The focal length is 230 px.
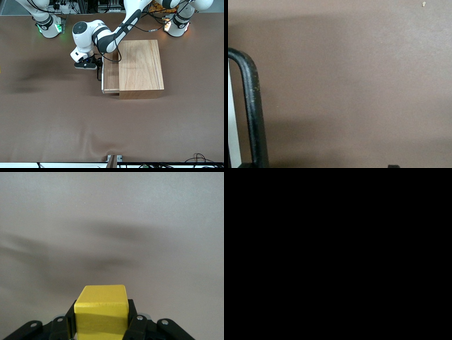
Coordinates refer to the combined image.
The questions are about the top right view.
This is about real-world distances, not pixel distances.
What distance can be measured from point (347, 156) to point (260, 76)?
0.154 meters

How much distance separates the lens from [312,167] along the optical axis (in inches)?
11.53

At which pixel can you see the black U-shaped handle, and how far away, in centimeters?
[252,119], 13.6 centimeters

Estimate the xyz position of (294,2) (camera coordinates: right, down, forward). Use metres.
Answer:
(-0.058, -0.105, 0.291)

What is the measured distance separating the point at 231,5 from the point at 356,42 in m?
0.170

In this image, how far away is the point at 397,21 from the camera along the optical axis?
289 mm

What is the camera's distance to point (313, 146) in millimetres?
292

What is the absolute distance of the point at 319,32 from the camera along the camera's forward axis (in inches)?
11.44

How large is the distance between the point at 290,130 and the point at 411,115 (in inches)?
6.23

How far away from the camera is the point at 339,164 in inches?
11.50

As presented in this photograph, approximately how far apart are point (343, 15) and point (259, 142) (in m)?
0.203

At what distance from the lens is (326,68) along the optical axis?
0.291 meters

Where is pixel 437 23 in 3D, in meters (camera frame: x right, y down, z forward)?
(0.122, -0.075, 0.288)

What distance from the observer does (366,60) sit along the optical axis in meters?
0.290

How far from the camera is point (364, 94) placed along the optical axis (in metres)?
0.291
